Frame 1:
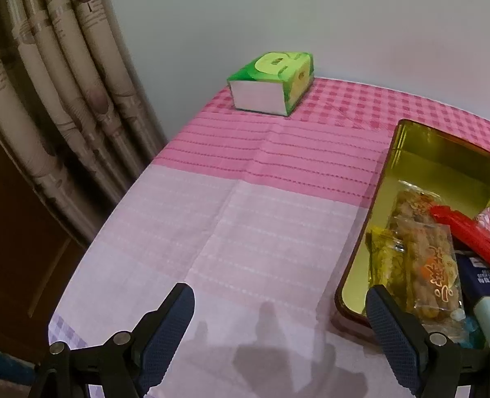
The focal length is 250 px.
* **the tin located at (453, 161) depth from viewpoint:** 22.7 centimetres
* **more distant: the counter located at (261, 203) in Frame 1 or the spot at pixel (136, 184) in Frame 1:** The spot at pixel (136, 184) in Frame 1
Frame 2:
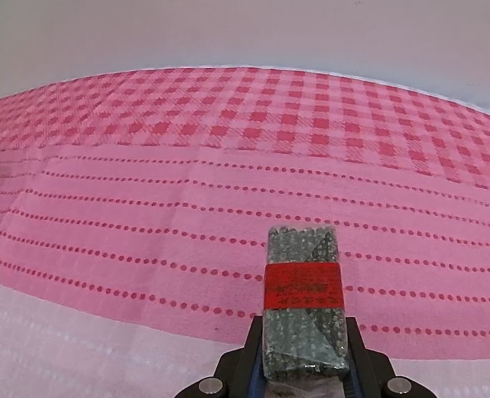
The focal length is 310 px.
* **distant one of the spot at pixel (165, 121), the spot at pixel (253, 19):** The spot at pixel (253, 19)
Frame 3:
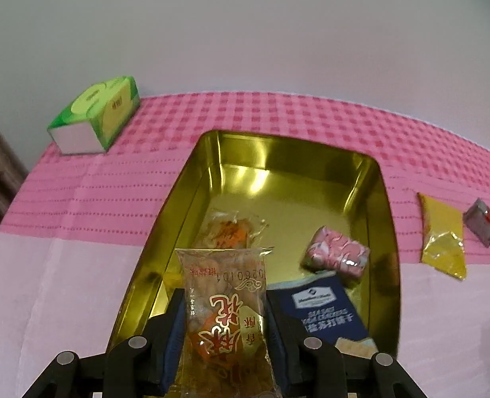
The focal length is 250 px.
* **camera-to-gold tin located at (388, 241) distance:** 16.7 centimetres
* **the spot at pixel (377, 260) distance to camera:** 18.3 centimetres
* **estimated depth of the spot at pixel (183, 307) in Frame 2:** 13.6 centimetres
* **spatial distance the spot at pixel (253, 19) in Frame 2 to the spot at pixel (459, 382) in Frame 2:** 36.1 centimetres
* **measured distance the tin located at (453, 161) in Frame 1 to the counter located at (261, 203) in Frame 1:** 24.3 centimetres
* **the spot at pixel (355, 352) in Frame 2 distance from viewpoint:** 8.3 centimetres
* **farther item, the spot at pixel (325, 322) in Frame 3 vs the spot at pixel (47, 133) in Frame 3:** The spot at pixel (47, 133) in Frame 3
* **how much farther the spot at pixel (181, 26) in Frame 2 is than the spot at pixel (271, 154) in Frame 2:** 11.0 centimetres
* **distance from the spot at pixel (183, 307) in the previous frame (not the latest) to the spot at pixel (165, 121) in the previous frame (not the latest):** 17.2 centimetres
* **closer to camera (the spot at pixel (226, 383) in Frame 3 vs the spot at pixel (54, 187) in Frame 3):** The spot at pixel (226, 383) in Frame 3
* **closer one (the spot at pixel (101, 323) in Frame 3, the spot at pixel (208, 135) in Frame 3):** The spot at pixel (101, 323) in Frame 3
